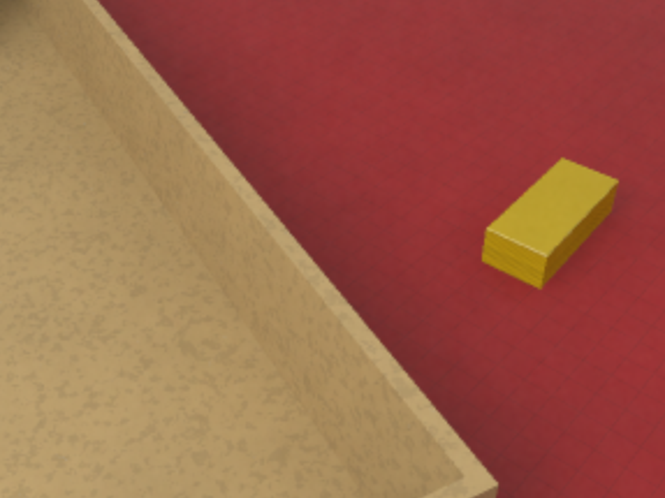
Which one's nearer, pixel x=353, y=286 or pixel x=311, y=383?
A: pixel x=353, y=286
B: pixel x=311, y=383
B
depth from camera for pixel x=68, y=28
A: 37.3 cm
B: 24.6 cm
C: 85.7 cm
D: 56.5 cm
D
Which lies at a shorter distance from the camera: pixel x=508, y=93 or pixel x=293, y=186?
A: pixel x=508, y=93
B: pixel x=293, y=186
B
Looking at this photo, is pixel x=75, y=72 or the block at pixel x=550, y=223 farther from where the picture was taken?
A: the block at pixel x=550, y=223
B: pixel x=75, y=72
B
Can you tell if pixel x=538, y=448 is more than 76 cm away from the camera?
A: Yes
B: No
B
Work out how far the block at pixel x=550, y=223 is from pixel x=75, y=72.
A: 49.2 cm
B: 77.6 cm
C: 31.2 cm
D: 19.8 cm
C
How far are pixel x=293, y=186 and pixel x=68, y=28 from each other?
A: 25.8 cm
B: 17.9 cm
B
